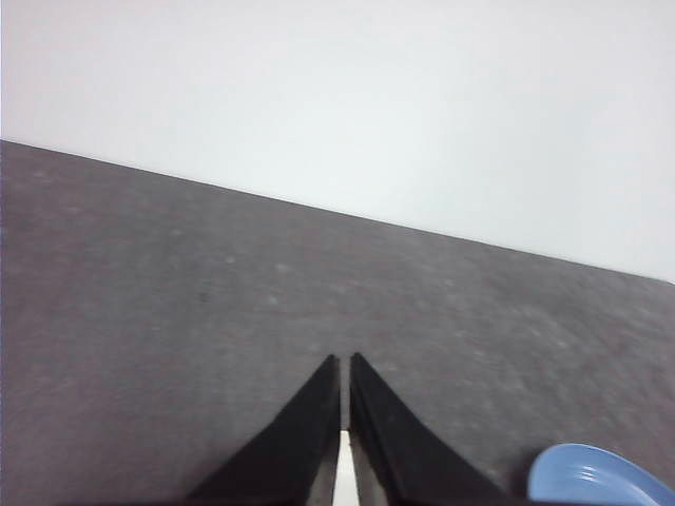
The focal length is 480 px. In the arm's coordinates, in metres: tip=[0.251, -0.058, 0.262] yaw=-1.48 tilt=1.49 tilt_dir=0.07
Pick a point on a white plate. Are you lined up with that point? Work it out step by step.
White plate: pixel (344, 483)
Where the gripper would land, going straight down: below the image
Gap right in the image ≈ 0.071 m
Gap up in the image ≈ 0.166 m
Image right, in the arm's axes = (cos(yaw), sin(yaw)) = (cos(-1.48), sin(-1.48)) = (0.091, -0.996)
Image up, in the arm's axes = (-sin(yaw), cos(yaw)) = (0.996, 0.091)
Move = gap right · image right + gap up · image up = 0.071 · (0.091, -0.996) + 0.166 · (0.996, 0.091) = (0.172, -0.056) m
Goal = tip + move = (0.251, -0.058) + (0.172, -0.056) = (0.423, -0.114) m
Length of the move = √(0.172² + (-0.056)²) = 0.181 m
Lined up (within 0.02 m)? 0.181 ≥ 0.02, so no
